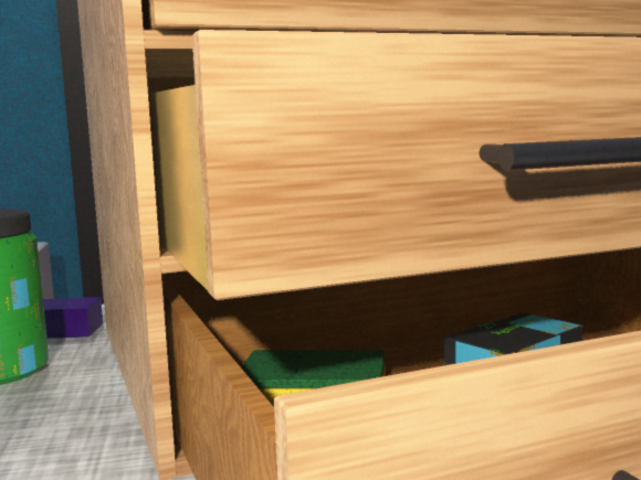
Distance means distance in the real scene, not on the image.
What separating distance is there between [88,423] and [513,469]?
1.089ft

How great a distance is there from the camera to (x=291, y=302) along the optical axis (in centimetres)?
56.0

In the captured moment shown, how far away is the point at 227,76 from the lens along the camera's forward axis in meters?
0.287

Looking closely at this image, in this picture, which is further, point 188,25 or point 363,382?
point 188,25

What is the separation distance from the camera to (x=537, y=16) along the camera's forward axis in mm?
442

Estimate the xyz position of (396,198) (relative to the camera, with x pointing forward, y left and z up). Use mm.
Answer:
(318, -32, 18)

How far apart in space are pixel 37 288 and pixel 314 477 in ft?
1.413

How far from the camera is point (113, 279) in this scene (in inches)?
22.99

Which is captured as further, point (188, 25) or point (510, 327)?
point (510, 327)

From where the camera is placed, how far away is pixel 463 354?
0.462 metres

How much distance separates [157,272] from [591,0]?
30.3 centimetres

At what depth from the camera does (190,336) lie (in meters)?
0.371

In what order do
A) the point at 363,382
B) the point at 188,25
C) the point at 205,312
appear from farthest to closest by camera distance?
the point at 205,312 → the point at 188,25 → the point at 363,382

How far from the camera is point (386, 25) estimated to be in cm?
41.1

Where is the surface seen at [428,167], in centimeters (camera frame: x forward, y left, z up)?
(32.1, -4.6, 3.1)

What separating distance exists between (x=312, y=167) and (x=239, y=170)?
0.030 meters

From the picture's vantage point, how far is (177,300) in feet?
1.407
